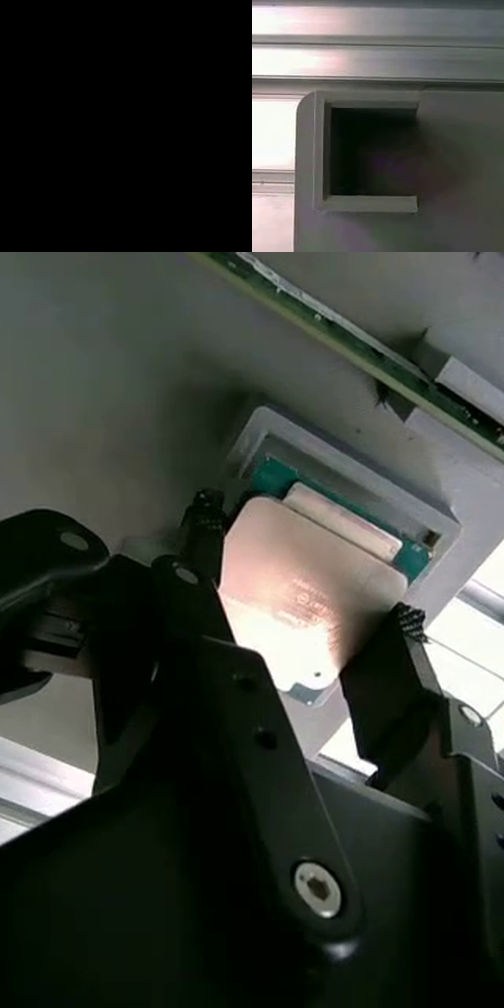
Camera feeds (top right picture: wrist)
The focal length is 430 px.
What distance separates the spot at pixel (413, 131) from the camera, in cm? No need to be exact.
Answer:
18 cm.
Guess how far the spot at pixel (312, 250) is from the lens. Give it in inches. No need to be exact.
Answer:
That's 7 in.
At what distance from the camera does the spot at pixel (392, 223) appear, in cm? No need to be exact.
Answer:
Somewhere near 17 cm.
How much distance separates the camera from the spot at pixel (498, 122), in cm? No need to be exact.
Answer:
The depth is 18 cm.
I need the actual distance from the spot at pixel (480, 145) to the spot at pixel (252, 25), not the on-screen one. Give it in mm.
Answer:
~109 mm
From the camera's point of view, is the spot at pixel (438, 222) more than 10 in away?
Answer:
No
